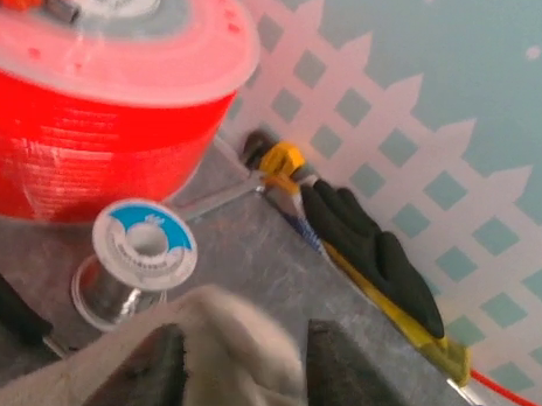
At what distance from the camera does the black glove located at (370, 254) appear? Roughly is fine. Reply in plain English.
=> The black glove located at (370, 254) sits about 42 centimeters away.
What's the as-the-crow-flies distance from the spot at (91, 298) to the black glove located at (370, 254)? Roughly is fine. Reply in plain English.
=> I get 25 centimeters.
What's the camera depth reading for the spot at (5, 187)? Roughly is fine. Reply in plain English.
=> It's 28 centimeters away.
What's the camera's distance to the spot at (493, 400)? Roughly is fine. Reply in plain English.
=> 42 centimeters, roughly.
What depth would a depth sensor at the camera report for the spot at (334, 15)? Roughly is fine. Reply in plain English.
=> Its depth is about 40 centimeters.
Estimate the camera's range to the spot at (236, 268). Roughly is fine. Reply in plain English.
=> Close to 38 centimeters.
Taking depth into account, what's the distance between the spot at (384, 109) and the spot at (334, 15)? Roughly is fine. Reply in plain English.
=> I get 9 centimeters.
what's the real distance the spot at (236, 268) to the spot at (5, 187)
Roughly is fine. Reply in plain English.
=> Straight line: 18 centimeters.
